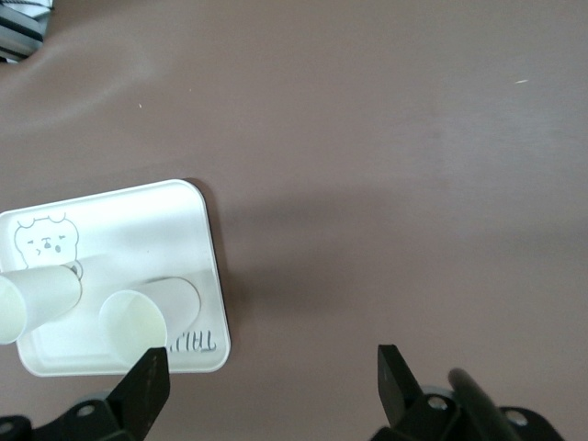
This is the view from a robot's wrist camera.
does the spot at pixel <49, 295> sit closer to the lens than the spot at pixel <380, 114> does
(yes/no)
No.
